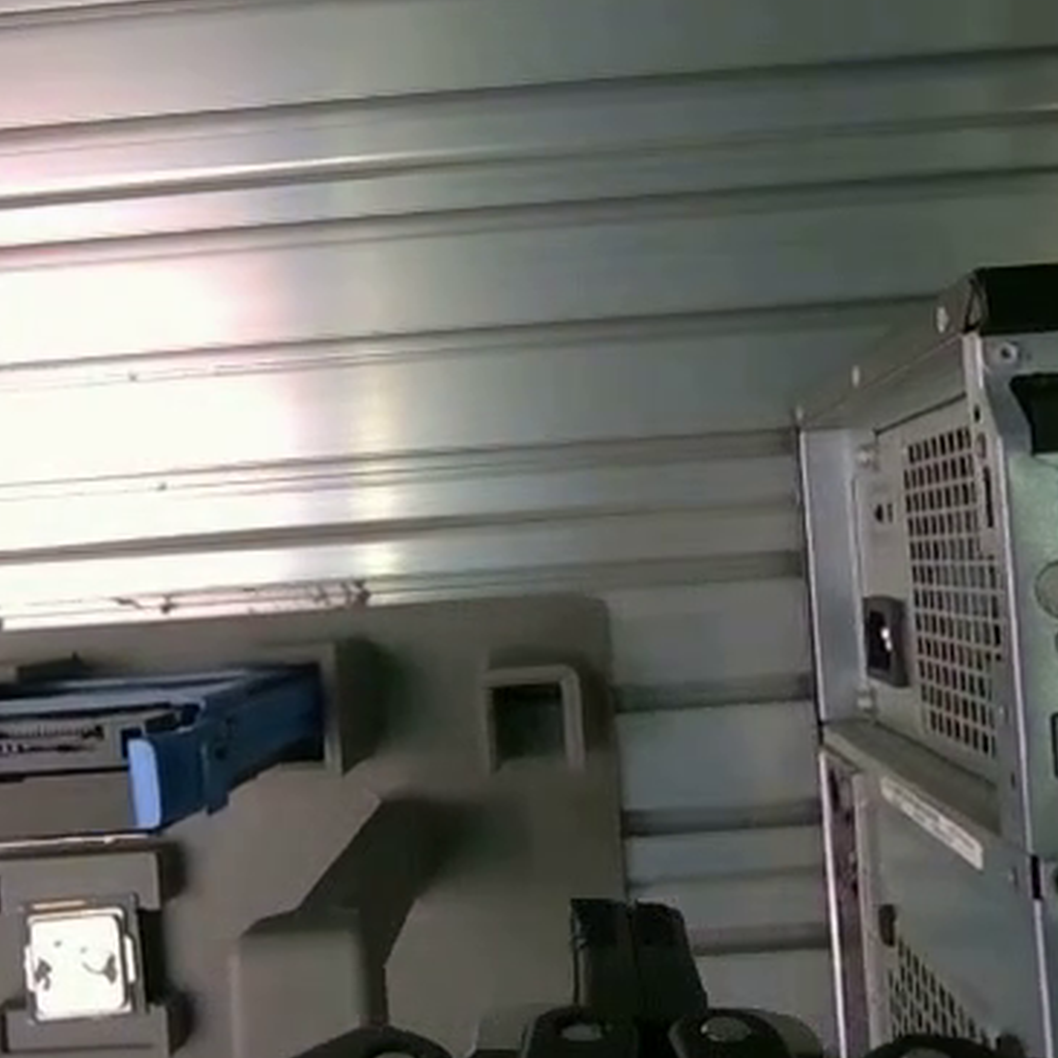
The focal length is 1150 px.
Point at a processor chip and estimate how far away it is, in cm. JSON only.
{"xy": [76, 946], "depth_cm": 35.3}
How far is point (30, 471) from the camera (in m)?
0.380
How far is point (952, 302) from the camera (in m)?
0.212
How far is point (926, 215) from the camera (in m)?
0.374
